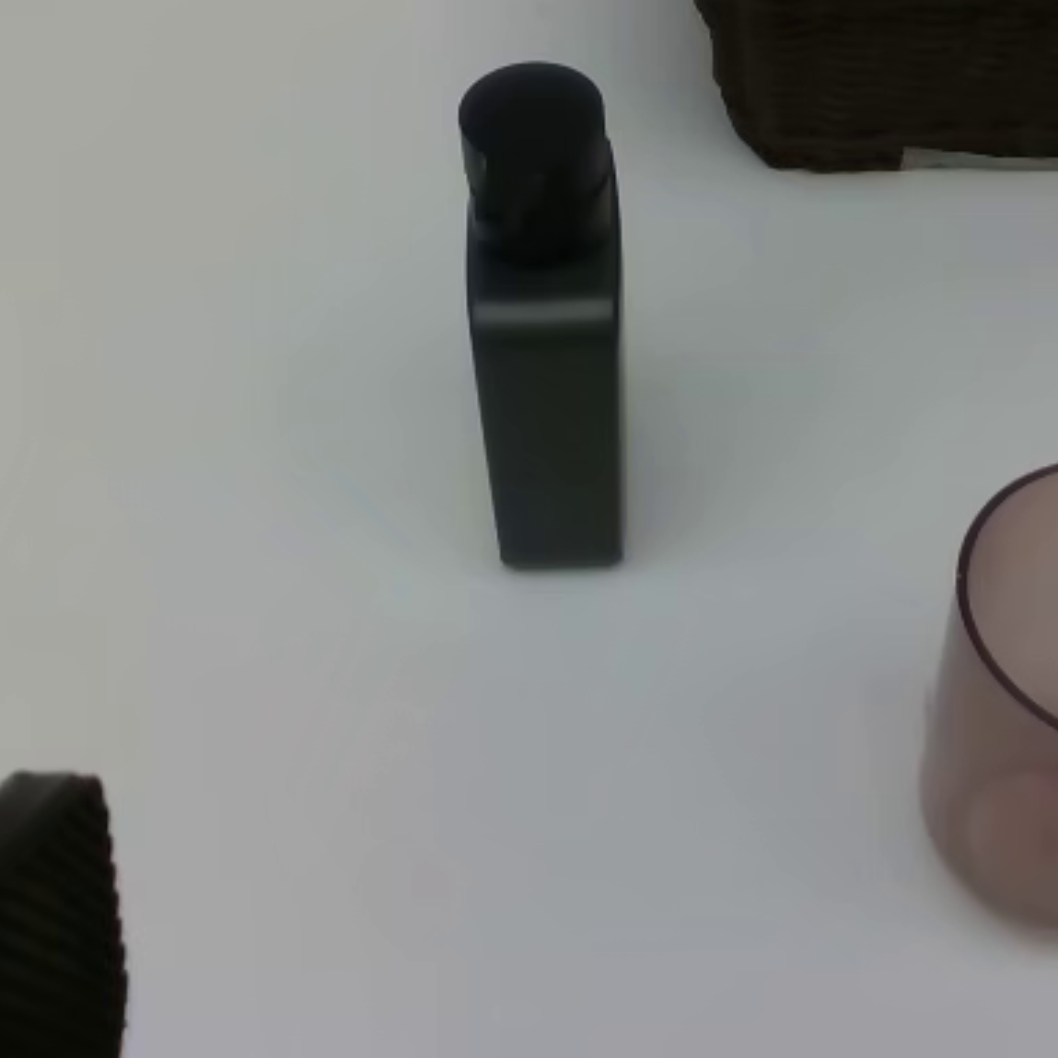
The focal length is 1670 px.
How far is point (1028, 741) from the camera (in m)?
0.309
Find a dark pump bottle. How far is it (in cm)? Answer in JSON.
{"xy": [542, 227], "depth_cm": 34.9}
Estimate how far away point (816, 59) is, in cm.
48.7
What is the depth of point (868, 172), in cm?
53.2
